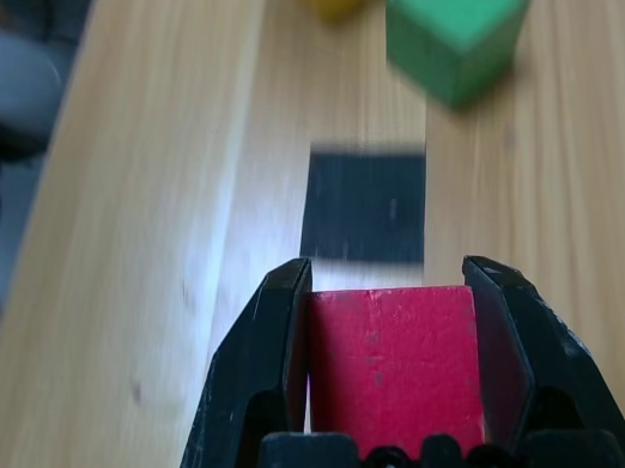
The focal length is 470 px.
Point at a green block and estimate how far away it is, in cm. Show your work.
Location: (455, 19)
Endpoints: (387, 38), (516, 38)
Size in pixels = 516 − 387 = 129 px
Actual size ≈ 5.2 cm
Depth = focal length × actual size / size in pixels = 470 × 5.2 / 129 = 18.9 cm
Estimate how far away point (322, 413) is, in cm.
10.8
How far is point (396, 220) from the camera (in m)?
0.19
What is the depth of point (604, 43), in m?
0.21
